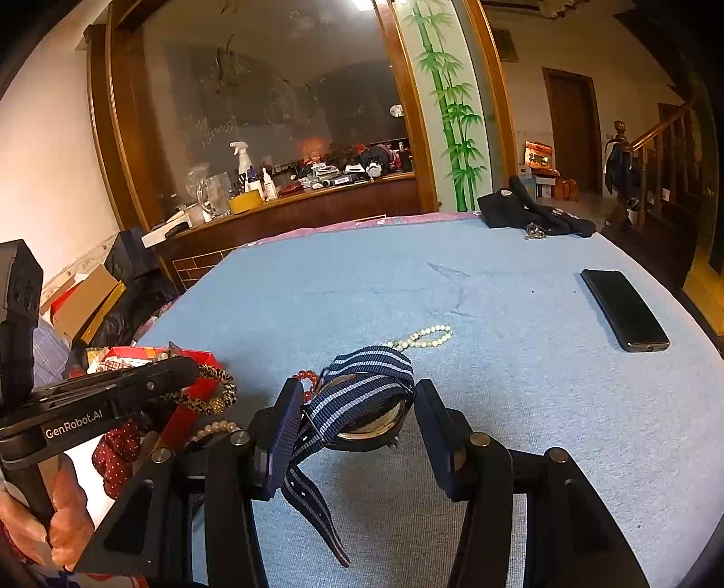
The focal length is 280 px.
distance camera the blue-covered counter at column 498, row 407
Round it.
Its depth is about 19 centimetres.
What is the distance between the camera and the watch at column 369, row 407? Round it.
Around 11 centimetres.
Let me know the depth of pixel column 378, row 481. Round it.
16 centimetres.
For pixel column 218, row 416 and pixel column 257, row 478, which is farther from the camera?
Pixel column 218, row 416 is deeper.
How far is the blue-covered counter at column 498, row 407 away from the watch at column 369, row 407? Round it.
Looks like 14 centimetres.
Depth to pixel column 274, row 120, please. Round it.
About 78 centimetres from the camera.
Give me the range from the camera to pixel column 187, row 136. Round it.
Roughly 85 centimetres from the viewpoint.
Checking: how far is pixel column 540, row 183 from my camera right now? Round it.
Somewhere near 295 centimetres.
